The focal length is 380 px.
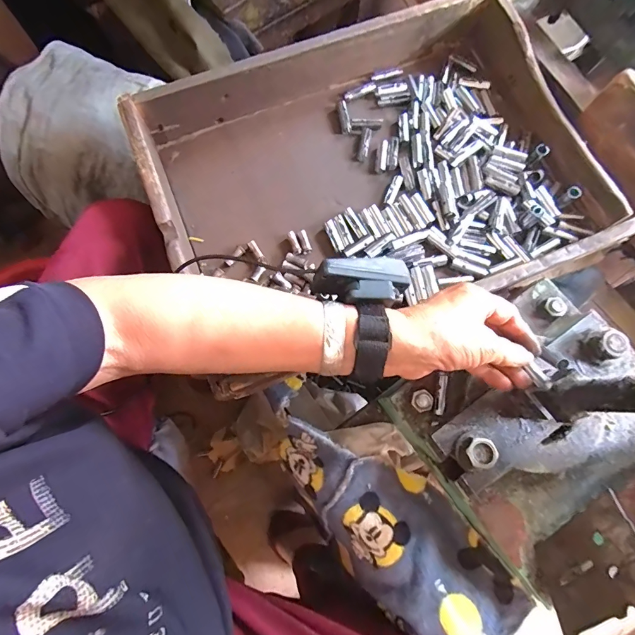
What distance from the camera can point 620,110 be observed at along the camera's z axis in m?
0.458

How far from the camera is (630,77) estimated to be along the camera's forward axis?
441 mm

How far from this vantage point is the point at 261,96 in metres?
0.442

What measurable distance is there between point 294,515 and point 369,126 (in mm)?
679

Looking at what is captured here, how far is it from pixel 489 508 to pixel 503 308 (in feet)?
0.590

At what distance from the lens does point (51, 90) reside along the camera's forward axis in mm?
429

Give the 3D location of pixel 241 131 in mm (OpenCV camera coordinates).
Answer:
(-95, -228, 457)

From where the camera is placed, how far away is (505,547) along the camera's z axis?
35.5 centimetres

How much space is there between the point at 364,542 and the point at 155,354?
0.277 metres

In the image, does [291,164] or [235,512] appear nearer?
[291,164]

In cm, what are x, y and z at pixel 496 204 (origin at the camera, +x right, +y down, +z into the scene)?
(19.3, -12.4, 42.8)

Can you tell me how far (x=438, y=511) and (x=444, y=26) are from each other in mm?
553

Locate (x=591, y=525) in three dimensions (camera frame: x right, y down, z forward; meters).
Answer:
(0.120, 0.091, 0.180)

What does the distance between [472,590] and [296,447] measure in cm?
20.3

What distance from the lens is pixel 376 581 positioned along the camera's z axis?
380mm

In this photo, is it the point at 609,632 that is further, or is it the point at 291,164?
the point at 609,632

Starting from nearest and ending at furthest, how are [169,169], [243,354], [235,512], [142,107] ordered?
[243,354] → [142,107] → [169,169] → [235,512]

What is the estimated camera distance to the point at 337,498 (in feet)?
1.251

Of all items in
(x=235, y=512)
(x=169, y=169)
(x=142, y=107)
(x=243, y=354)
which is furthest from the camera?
(x=235, y=512)

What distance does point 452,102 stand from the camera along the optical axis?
458mm

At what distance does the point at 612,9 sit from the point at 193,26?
60.2cm

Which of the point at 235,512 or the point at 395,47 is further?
the point at 235,512

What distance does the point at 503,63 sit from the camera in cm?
46.8
